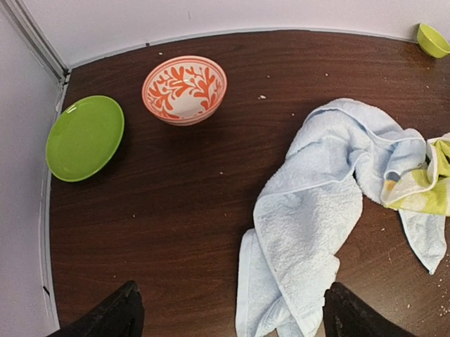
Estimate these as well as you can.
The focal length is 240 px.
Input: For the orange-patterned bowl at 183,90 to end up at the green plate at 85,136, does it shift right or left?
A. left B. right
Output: A.
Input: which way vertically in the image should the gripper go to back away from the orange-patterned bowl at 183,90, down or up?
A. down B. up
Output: A.
